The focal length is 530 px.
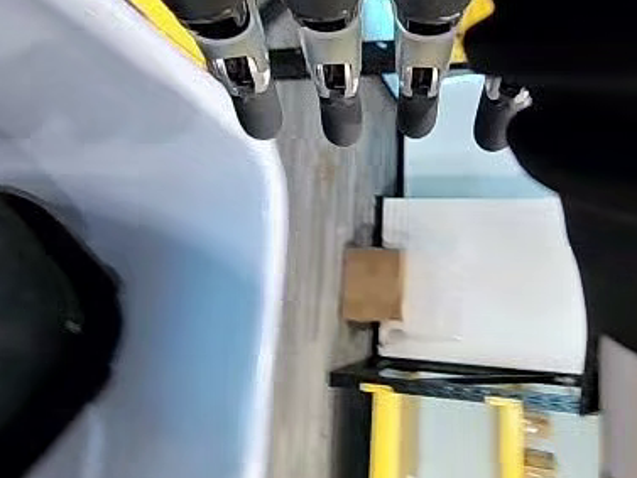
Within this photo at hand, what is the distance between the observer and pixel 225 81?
0.477 feet

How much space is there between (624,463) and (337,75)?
0.401 ft

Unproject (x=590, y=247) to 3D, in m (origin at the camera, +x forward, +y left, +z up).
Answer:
(0.062, -0.033, -0.001)

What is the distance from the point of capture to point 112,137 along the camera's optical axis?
0.740ft

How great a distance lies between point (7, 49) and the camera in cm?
17.1

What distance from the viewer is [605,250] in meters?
0.060

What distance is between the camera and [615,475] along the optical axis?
72mm

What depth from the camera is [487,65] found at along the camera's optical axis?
0.213ft

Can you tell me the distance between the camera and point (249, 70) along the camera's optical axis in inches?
5.68

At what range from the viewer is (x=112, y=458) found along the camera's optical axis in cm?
23.4

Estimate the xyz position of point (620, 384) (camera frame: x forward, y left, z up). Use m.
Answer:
(0.066, -0.040, -0.019)

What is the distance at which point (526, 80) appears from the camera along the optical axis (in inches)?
2.36

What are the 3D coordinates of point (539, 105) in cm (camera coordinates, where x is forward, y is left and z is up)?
(6.3, -2.7, 1.6)
